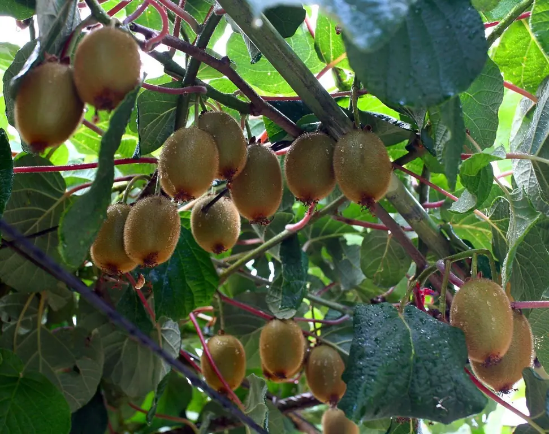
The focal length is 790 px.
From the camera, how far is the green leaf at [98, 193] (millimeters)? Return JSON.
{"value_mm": 565}
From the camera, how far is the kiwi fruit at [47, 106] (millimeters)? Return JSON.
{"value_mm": 552}
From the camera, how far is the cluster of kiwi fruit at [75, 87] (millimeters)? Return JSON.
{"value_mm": 566}
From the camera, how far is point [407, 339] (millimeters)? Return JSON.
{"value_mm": 657}
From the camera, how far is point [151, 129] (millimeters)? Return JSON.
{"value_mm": 729}
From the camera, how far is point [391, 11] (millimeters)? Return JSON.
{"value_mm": 477}
